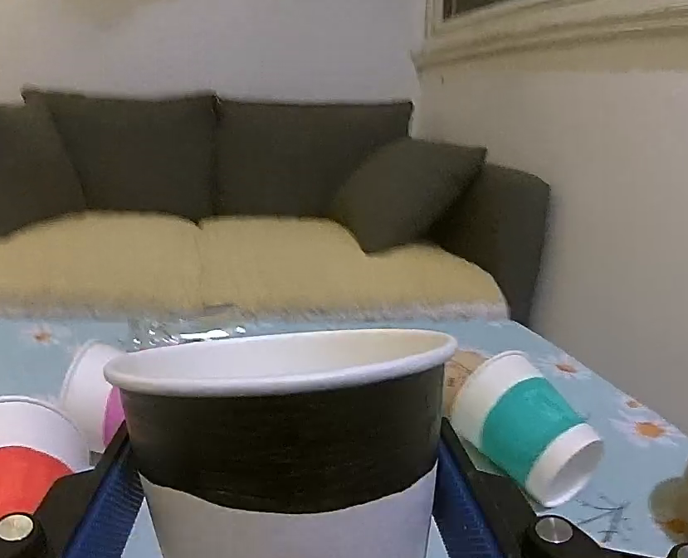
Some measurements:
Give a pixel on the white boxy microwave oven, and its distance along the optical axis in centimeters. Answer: not found
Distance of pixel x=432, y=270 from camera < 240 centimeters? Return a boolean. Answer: true
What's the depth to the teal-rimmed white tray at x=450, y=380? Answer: teal-rimmed white tray not found
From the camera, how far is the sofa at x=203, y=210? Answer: about 128.7 centimeters
